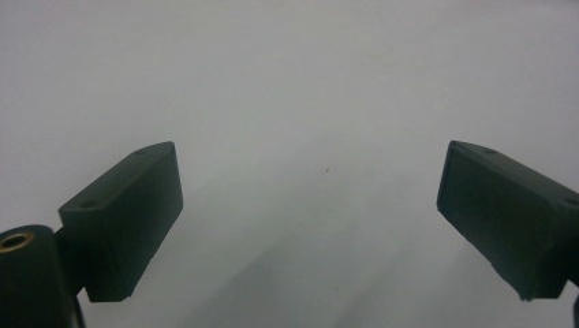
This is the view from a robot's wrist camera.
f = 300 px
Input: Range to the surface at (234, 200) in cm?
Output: In this image, the depth of the surface at (234, 200) is roughly 14.2 centimetres.
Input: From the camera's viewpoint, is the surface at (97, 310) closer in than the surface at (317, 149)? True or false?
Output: true
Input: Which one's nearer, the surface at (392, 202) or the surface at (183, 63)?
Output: Comparing the surface at (392, 202) and the surface at (183, 63), the smaller distance from the camera belongs to the surface at (392, 202).
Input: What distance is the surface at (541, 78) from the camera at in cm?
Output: The camera sees the surface at (541, 78) at a depth of 19.2 centimetres.
